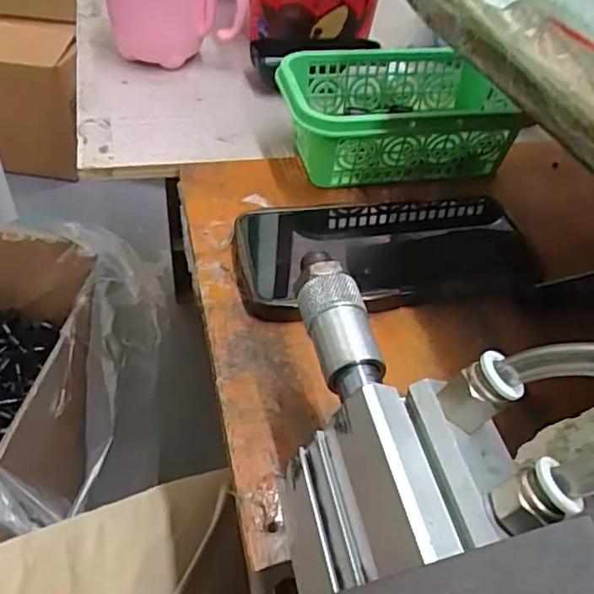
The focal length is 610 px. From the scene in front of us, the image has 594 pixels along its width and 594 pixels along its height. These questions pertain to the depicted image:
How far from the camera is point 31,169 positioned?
4.975 feet

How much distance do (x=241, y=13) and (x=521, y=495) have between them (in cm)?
47.3

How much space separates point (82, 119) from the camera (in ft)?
1.426

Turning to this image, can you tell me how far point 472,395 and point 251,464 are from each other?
0.123 meters

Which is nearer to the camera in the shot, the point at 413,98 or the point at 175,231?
the point at 413,98

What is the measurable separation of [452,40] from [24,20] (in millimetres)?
1423

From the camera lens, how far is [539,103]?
23.3cm

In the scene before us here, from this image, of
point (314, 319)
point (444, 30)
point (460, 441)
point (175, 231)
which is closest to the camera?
point (460, 441)

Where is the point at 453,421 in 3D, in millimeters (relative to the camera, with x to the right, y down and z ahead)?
(42, 33, 163)

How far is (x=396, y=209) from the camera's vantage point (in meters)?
0.411

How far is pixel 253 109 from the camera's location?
0.474 meters

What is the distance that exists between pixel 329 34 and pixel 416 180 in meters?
0.183

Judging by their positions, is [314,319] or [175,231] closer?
[314,319]

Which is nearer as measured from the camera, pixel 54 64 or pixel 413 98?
pixel 413 98

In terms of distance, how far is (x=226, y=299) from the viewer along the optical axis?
1.049ft

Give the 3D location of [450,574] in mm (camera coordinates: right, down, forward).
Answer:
(32, 58, 128)

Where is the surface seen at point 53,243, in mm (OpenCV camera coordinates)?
(-289, -64, 721)

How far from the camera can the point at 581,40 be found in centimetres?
23.5

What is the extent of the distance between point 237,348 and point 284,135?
19.9 centimetres

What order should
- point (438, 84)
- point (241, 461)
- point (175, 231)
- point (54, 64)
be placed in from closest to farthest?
point (241, 461), point (438, 84), point (175, 231), point (54, 64)

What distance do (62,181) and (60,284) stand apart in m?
0.836

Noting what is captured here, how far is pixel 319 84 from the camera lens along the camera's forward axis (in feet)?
1.379

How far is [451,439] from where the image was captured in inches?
6.30
